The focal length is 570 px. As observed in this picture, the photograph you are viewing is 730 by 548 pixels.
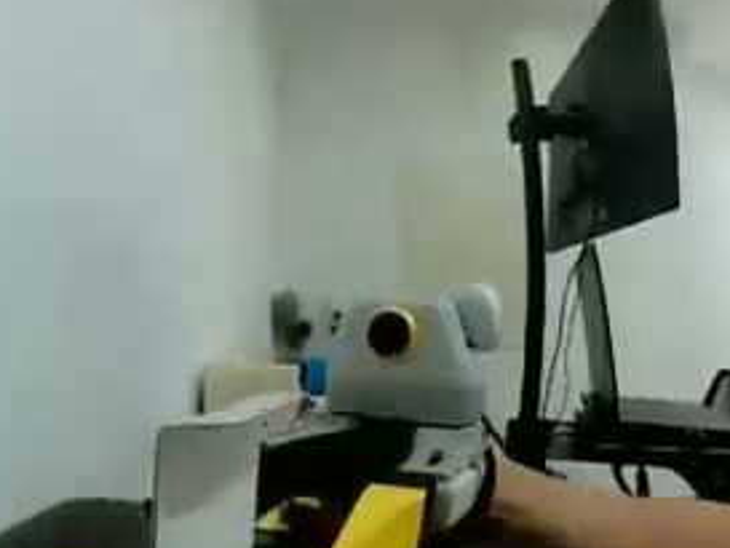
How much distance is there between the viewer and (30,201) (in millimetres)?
623

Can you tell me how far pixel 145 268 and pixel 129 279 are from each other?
69 mm

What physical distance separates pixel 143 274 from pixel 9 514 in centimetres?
53.7

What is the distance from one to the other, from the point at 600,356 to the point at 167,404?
0.833m

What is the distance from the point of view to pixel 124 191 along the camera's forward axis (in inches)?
35.84

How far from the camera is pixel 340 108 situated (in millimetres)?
2518

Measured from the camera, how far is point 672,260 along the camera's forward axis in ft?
7.922

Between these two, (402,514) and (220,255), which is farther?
(220,255)

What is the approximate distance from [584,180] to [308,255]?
1.711m

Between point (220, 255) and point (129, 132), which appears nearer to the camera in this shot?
point (129, 132)

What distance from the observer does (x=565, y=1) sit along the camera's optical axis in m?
2.383

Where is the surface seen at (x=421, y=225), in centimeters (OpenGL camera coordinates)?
(25.4, 21.2, -250.7)

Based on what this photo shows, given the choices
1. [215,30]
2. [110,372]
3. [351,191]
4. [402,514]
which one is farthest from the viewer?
[351,191]

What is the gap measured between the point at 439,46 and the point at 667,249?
1.403 metres

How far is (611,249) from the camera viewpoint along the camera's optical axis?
2.426 metres

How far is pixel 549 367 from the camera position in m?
2.401

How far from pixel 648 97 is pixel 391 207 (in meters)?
1.869

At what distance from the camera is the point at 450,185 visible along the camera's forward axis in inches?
98.95

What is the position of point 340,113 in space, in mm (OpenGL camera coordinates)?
(-83, 728, -2521)

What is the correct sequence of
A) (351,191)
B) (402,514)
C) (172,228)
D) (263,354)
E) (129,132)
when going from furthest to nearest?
1. (351,191)
2. (263,354)
3. (172,228)
4. (129,132)
5. (402,514)

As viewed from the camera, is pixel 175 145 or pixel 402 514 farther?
pixel 175 145

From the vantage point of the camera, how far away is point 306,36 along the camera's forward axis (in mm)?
2520

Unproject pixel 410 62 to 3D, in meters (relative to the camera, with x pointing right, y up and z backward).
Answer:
(0.257, 0.973, -2.520)
